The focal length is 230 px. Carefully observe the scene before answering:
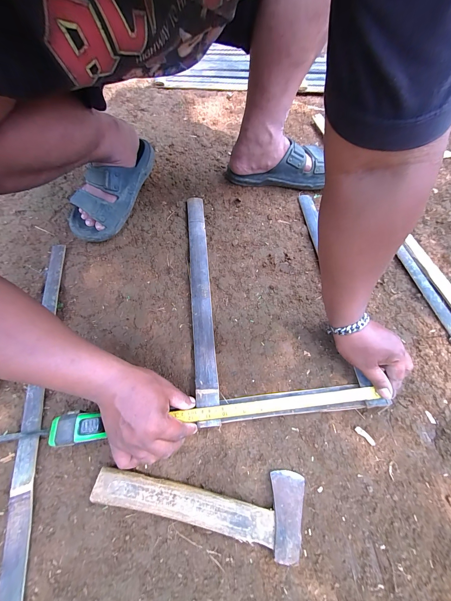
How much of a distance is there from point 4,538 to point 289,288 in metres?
0.540

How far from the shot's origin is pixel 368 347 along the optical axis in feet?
1.078

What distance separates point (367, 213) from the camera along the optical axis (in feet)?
0.743

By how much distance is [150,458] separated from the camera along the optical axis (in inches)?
11.52

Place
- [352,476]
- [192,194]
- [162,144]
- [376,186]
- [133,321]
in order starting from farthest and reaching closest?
1. [162,144]
2. [192,194]
3. [133,321]
4. [352,476]
5. [376,186]

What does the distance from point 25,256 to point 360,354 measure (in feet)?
2.098

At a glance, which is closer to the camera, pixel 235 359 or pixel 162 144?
pixel 235 359

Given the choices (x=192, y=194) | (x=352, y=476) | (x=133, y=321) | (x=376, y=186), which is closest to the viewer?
(x=376, y=186)

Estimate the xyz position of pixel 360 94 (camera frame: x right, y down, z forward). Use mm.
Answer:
(97, -148, 165)

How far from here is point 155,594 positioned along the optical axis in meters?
0.274

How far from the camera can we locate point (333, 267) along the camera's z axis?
28.1cm

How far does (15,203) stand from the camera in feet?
1.749

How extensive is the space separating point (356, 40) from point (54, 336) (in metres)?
0.362

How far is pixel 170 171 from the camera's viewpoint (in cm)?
59.7

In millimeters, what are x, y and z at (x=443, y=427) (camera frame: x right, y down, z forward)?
(334, 193, 351)

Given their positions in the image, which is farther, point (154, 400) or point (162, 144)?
point (162, 144)

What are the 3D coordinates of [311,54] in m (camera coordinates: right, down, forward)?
(0.149, -0.428, 0.400)

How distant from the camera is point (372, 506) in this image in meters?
0.312

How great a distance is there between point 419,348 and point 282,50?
55.3cm

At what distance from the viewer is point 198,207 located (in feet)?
1.748

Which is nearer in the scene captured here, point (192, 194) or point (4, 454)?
point (4, 454)

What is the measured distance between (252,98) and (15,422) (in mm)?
696

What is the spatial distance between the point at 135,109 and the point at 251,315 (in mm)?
750
